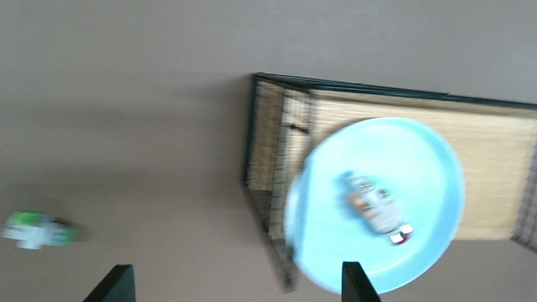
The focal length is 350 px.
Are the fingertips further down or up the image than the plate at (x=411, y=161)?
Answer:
Down.
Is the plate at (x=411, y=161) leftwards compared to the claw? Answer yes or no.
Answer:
No.
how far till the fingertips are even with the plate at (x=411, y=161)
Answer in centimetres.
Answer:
18.5
